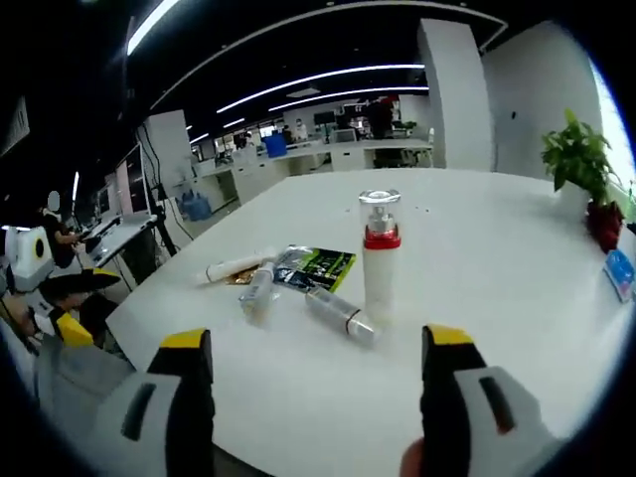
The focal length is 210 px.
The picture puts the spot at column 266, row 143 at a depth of 2.75 metres.
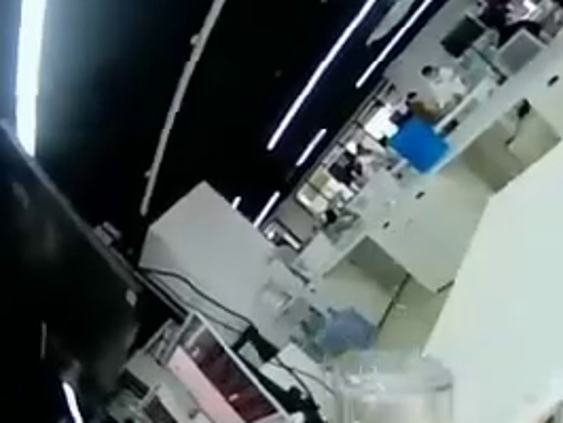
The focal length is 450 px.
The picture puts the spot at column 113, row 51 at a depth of 2.65 metres.
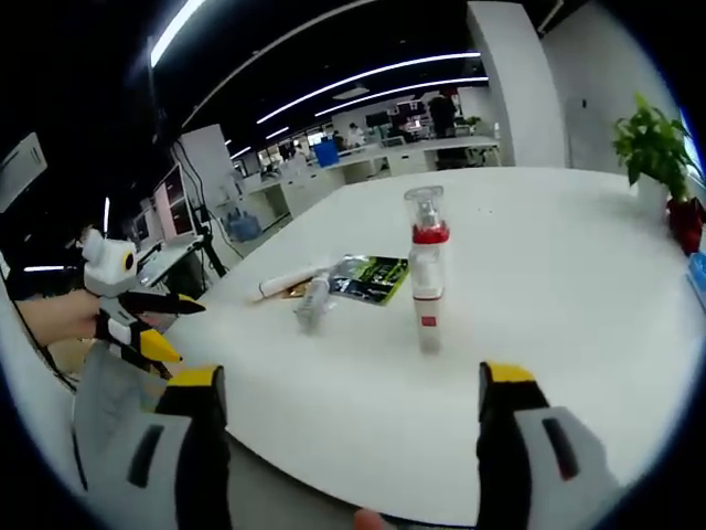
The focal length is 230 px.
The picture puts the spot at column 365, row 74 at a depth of 3.52 metres.
